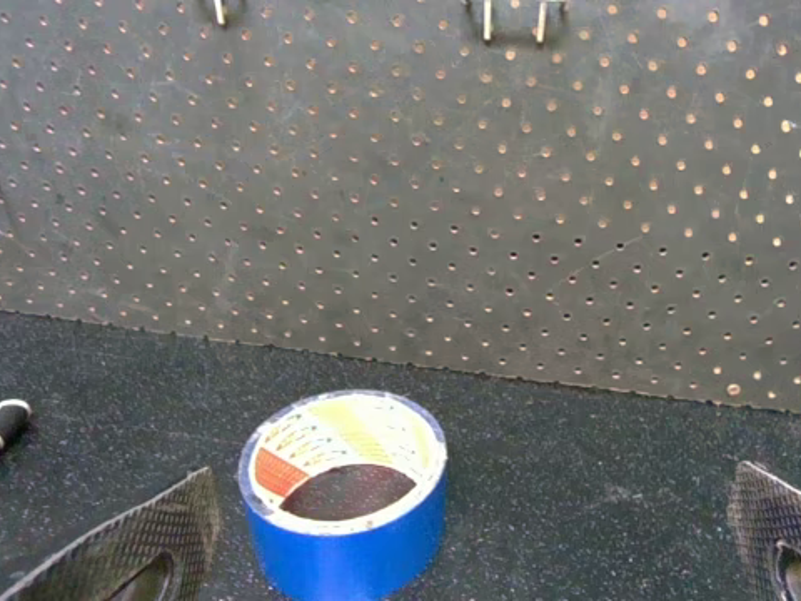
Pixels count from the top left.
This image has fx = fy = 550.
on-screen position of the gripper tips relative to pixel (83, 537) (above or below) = above
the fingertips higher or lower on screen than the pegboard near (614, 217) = lower
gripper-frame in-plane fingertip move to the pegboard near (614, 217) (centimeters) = right: 7.8; down: 3.4
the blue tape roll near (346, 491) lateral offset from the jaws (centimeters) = left: 7.2
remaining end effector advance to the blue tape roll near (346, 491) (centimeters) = 13.4
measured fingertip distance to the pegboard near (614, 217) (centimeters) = 25.3
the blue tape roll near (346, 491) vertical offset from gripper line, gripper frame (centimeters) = down: 15.0
